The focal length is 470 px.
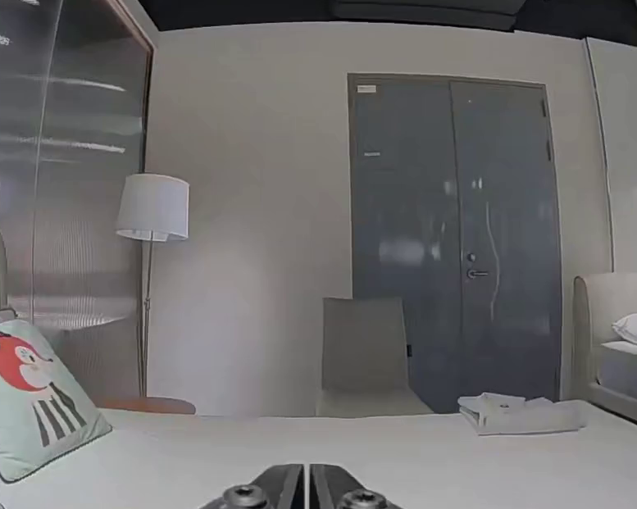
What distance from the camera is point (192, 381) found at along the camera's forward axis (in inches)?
110.47

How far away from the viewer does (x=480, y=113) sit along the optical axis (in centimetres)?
303.2

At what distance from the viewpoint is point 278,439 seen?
3.665ft

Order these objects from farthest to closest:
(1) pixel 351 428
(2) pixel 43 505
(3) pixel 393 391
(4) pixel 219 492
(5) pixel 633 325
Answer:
(5) pixel 633 325
(3) pixel 393 391
(1) pixel 351 428
(4) pixel 219 492
(2) pixel 43 505

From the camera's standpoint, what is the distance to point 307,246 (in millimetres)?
2942

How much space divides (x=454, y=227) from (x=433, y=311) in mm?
566

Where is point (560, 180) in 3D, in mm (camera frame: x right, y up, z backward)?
(1708, 534, -2997)

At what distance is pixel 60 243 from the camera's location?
196.2 cm

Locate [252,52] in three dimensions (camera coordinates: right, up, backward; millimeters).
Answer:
(-462, 1423, -3060)

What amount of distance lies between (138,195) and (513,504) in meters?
2.054

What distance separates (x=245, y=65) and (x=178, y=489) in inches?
113.08

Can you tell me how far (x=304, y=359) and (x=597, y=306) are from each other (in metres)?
1.945

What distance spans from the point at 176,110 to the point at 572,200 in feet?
9.301

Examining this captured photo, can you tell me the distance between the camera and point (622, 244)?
2.922 meters

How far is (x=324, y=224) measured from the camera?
2.959 m

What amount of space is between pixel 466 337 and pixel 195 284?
1.781 meters

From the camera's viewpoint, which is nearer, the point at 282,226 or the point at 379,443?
the point at 379,443

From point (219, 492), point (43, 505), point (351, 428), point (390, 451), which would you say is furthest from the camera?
point (351, 428)

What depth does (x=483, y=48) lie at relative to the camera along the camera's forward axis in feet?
10.062

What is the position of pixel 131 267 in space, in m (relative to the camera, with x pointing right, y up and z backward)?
(-1.164, -0.076, -2.757)

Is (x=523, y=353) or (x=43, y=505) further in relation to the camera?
(x=523, y=353)

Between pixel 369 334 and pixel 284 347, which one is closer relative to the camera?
pixel 369 334

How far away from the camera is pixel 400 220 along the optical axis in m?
2.975
